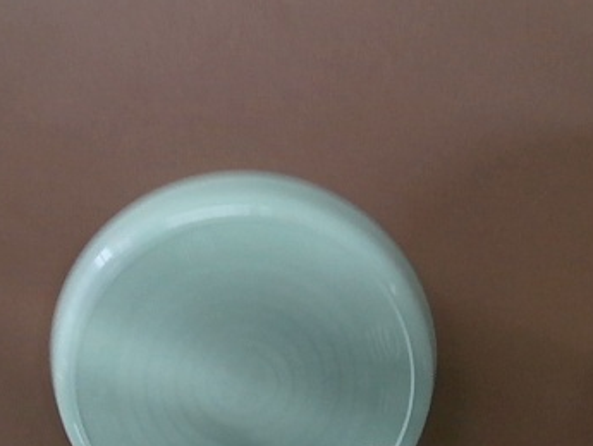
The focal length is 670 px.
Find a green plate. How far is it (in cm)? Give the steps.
Location: (243, 341)
Opposite edges: (52, 360), (434, 360)
Apparent size = 434 − 52 = 382 px
True size ≈ 16.9 cm
Depth = focal length × true size ÷ apparent size = 670 × 16.9 ÷ 382 = 29.6 cm
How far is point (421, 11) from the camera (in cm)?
29.3
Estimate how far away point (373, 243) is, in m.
0.29
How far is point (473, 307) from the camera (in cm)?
31.1
